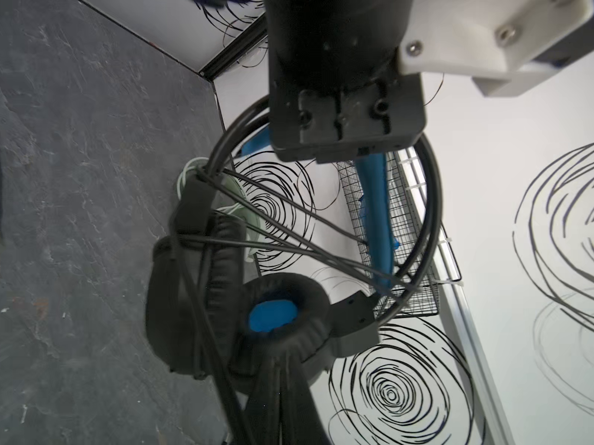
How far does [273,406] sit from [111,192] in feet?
1.408

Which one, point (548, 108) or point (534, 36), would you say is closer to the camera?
point (534, 36)

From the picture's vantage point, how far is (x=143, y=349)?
354mm

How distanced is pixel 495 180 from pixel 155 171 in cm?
63.1

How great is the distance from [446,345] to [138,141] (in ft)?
2.311

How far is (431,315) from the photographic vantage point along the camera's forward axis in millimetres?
537

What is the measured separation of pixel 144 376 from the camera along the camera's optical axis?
346 mm

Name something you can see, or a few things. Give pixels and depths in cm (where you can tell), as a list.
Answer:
- black headphones (277, 320): 20.0 cm
- black cable (296, 237)
- headband (373, 200)

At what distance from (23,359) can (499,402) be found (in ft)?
2.338

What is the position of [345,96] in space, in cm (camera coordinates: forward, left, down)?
(11.2, -2.1, -5.2)

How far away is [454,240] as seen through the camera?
512mm

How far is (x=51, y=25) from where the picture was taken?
359 mm

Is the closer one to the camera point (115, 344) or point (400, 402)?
point (115, 344)

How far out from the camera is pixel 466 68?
11.8 cm

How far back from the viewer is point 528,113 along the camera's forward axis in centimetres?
46.3

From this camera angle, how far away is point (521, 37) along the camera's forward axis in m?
0.113

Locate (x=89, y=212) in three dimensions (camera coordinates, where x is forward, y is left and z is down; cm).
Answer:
(33.8, 30.1, -1.4)

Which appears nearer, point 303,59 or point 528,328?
point 303,59
